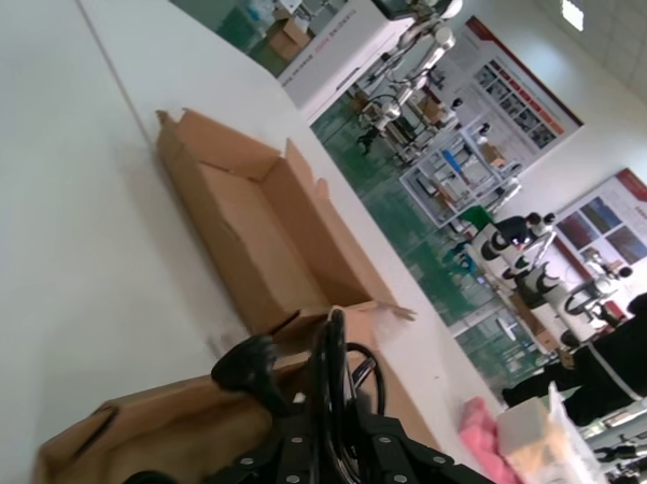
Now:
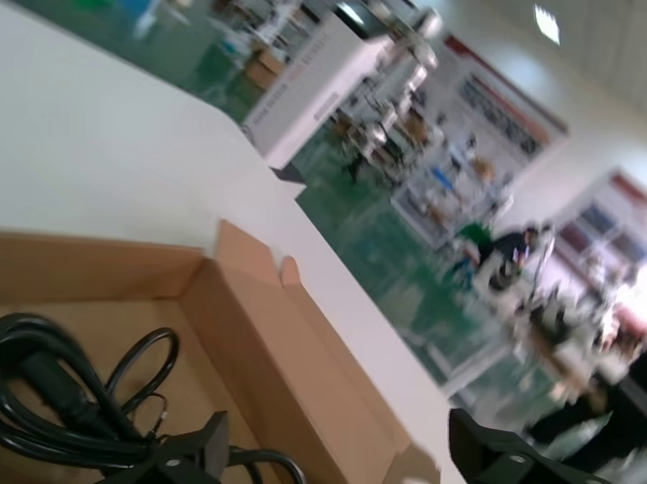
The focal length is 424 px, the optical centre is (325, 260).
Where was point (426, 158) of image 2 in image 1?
[438, 140]
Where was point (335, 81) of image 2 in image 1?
[358, 55]
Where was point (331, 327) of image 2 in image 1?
[349, 232]
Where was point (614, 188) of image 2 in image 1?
[620, 185]
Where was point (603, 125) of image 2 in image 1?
[616, 121]
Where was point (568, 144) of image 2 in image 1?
[579, 136]
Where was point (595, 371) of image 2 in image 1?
[567, 329]
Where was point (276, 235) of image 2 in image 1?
[311, 167]
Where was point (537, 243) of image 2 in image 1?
[539, 229]
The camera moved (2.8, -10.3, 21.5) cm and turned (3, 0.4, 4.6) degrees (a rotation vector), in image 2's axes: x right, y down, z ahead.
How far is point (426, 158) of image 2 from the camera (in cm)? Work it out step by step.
In image 1: (438, 140)
Lens distortion: small
With the camera's turn undone = (438, 140) rotated by (-3, -0.4, -4.6) degrees = (424, 155)
Parallax in y = 155 - 158 = -3 px, too small to triangulate
Depth by eye ~ 687.2 cm
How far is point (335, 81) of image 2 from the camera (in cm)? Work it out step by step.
In image 1: (358, 55)
Lens distortion: small
With the camera's turn undone = (358, 55) rotated by (-3, -0.4, -4.6) degrees = (339, 80)
Parallax in x = 339 - 335 = 4 px, too small to triangulate
Depth by eye ~ 229.5 cm
